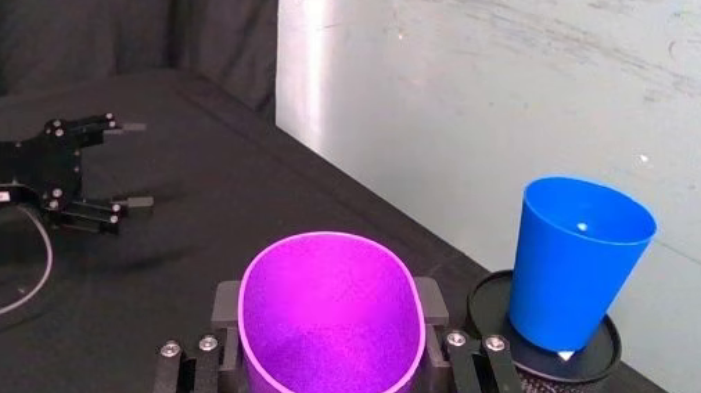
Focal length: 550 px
Please tell me how long the blue cup at pixel (579, 289) is. Answer in a sentence. -> I'd put the blue cup at pixel (579, 289) at 93 mm.
What's the camera's distance to the purple cup at pixel (330, 303)? Answer in a sentence. -> Its depth is about 170 mm.
